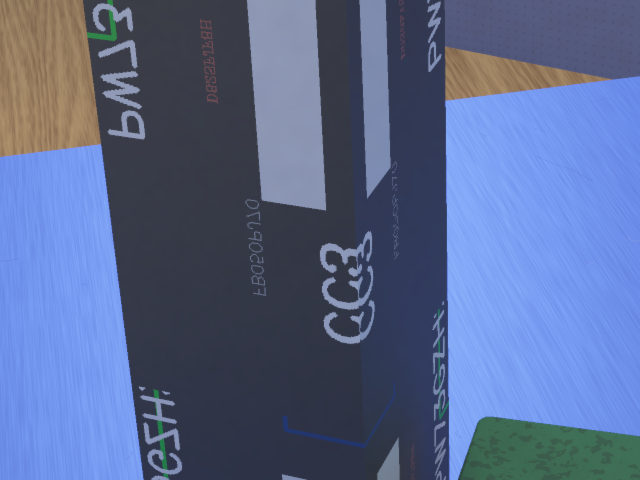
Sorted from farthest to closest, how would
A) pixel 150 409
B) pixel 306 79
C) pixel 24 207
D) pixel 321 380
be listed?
1. pixel 24 207
2. pixel 150 409
3. pixel 321 380
4. pixel 306 79

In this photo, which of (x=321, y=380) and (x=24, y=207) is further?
(x=24, y=207)

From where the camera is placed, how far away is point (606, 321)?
60.7 centimetres

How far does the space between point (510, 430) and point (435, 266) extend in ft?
0.180

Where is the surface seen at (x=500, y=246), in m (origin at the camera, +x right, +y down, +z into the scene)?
(0.070, 0.003, 0.656)

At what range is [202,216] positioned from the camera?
420 mm

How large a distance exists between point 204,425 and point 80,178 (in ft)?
0.937

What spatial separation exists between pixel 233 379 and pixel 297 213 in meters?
0.058

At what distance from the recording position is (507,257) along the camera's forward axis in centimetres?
64.9

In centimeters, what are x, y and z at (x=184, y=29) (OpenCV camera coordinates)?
(-3.2, -4.9, 39.5)

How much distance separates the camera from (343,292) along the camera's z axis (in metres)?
0.415

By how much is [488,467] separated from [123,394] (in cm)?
15.8

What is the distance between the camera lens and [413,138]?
0.437 m

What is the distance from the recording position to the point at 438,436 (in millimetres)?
505

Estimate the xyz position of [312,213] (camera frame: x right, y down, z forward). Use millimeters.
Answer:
(-2, -6, 407)

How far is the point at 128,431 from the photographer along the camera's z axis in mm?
564

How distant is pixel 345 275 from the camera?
0.413 meters

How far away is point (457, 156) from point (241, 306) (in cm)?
30.7

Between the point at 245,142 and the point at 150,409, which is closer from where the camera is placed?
the point at 245,142

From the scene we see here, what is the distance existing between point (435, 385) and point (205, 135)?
12.5 centimetres

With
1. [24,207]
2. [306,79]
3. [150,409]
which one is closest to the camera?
[306,79]

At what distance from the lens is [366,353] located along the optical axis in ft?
1.402
